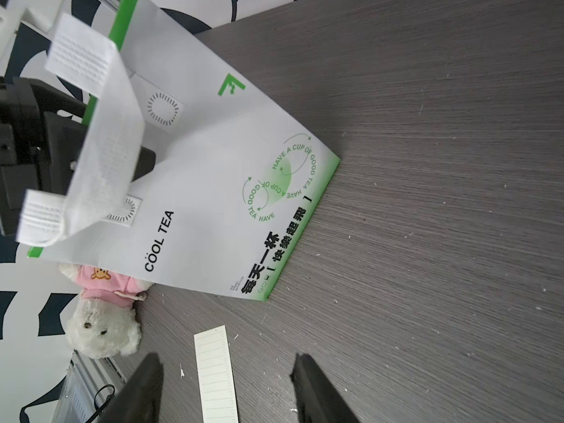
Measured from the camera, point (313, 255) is 354 millimeters away.
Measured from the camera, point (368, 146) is 348 millimeters away.
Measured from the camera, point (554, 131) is 268 millimeters away.
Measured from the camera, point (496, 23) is 308 millimeters away.
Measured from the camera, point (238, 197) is 269 millimeters away.
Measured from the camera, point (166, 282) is 243 millimeters away.
